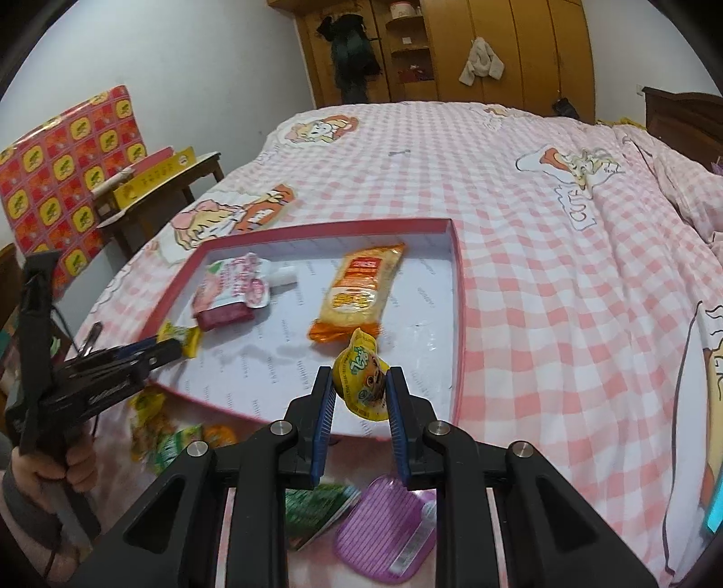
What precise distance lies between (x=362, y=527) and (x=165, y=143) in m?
1.864

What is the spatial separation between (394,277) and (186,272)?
225mm

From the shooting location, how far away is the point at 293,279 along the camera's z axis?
25.0cm

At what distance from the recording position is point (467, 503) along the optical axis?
4.7cm

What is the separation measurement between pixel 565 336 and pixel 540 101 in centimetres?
277.1

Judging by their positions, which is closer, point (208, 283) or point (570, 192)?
point (208, 283)

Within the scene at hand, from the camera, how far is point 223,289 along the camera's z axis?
0.215 meters

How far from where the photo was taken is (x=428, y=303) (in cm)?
20.9

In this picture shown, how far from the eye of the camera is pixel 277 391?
0.178m

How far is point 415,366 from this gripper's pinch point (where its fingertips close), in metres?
0.058

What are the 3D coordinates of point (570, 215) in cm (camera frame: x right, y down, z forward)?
(27.1, -11.5, 27.6)

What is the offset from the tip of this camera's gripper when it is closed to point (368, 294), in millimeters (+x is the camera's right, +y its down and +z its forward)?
(3, -43, 65)

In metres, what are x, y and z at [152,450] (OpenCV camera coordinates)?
(-0.152, 0.106, 0.137)

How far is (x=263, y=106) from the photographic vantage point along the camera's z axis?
187.6 centimetres

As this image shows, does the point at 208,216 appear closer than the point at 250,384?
No

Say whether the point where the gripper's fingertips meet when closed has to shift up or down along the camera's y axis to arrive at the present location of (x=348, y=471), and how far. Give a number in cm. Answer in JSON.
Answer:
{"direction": "down", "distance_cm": 6.0}

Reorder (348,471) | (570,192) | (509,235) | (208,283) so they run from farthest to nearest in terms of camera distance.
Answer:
(570,192)
(509,235)
(208,283)
(348,471)

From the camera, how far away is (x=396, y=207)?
35.0 cm

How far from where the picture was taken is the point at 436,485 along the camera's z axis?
64mm

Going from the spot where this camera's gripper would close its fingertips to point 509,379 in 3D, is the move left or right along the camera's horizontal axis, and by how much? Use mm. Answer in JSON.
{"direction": "right", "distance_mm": 94}

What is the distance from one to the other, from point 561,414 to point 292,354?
19.0 centimetres

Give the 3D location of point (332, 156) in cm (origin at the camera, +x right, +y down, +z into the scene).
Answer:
(-7.1, -34.7, 58.7)

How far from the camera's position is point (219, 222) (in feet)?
1.504

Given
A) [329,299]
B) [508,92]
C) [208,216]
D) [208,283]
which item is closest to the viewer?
[329,299]

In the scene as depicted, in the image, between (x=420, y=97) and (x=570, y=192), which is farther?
(x=420, y=97)

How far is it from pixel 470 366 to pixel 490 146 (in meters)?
0.623

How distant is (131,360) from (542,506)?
22.7cm
